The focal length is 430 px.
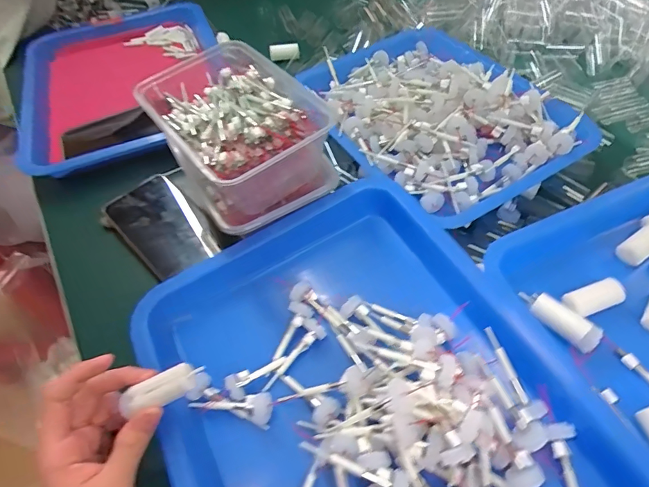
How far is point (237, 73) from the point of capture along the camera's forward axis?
39.9 cm

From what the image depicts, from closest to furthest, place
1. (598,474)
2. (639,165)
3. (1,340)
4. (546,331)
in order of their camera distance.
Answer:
(598,474) → (546,331) → (639,165) → (1,340)

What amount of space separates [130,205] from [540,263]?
1.302 ft

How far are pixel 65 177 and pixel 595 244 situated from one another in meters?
0.541

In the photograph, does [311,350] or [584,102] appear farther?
[584,102]

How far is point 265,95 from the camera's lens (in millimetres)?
382

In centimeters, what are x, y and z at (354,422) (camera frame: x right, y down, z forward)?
(2.0, 11.8, 28.5)

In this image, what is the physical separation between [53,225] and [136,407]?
0.282 m

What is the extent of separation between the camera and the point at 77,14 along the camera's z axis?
73.5cm

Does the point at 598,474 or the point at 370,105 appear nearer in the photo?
the point at 598,474

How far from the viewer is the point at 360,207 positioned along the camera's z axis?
0.404 meters

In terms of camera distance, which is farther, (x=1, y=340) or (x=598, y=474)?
(x=1, y=340)

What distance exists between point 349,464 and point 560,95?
461 millimetres

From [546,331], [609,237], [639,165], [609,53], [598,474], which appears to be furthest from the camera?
[609,53]

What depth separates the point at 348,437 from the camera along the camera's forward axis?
0.914ft

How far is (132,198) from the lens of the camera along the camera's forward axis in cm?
45.4

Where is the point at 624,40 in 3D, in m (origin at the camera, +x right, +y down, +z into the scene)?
(0.377, -0.255, 0.542)

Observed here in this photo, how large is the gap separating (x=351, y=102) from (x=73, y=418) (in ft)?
1.257

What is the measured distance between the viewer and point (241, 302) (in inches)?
15.47

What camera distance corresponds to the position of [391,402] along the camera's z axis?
26.8 cm

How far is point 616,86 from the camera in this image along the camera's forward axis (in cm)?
51.4

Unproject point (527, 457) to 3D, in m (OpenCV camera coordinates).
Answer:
(0.124, 0.131, 0.264)

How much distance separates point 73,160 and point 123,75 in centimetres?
29.1
